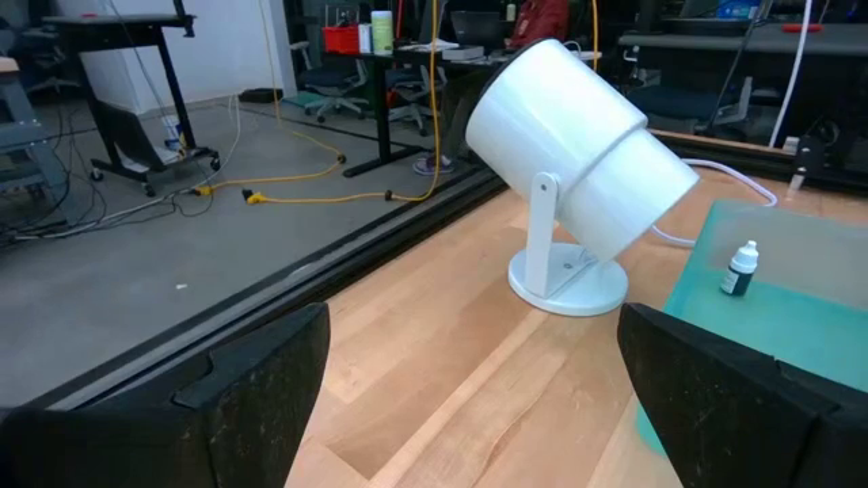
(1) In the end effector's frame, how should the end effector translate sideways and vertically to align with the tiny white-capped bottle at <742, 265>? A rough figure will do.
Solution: 10 inches to the right / 3 inches down.
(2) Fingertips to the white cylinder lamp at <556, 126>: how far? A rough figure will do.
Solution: 9 inches.
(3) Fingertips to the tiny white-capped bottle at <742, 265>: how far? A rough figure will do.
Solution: 14 inches.
